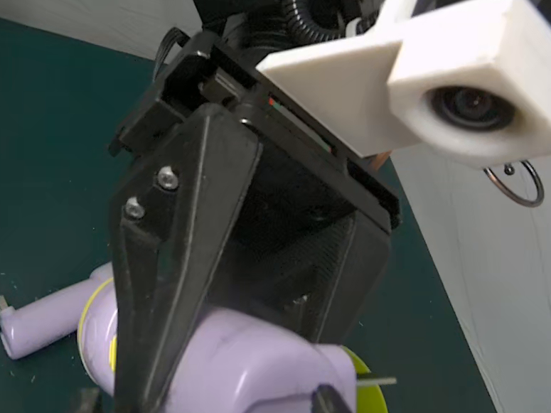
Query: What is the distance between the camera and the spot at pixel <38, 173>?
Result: About 50.8 centimeters.
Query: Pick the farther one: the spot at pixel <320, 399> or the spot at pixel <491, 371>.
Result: The spot at pixel <491, 371>.
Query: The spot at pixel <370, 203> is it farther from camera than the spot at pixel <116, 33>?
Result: No.
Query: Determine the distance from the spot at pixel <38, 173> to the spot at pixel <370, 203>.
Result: About 44.8 centimeters.
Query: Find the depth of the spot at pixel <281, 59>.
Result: About 15.8 centimeters.
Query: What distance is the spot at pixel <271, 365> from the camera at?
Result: About 11.1 centimeters.
